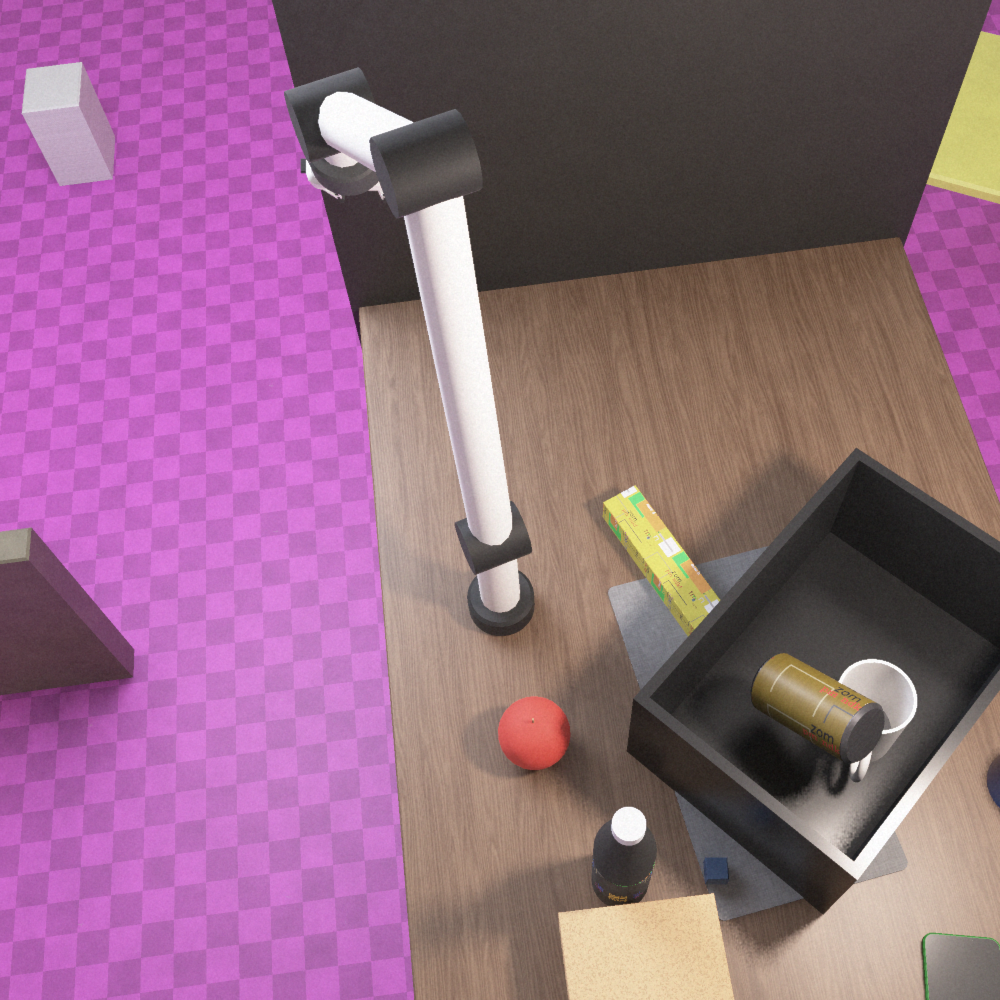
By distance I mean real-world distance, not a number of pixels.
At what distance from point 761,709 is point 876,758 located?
0.533 feet

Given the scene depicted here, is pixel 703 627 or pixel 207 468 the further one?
pixel 207 468

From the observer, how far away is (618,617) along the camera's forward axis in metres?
1.399

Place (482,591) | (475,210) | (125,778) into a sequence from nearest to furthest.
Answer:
(482,591)
(475,210)
(125,778)

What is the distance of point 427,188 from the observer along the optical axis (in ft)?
2.755

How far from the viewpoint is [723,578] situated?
1416 mm

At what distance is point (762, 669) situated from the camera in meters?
1.226

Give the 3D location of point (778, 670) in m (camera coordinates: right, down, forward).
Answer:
(0.283, 0.173, 1.216)

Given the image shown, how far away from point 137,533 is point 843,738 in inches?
67.32

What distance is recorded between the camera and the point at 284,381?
2.635 metres

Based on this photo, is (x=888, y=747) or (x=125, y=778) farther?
(x=125, y=778)

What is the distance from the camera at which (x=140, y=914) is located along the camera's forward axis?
2.094 meters

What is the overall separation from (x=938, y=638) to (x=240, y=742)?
1.347m

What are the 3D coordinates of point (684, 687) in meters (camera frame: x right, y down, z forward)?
(0.200, 0.203, 1.298)

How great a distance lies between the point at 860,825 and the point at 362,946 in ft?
3.539

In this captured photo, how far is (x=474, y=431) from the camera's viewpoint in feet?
3.537

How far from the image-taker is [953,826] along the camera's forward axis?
1265mm
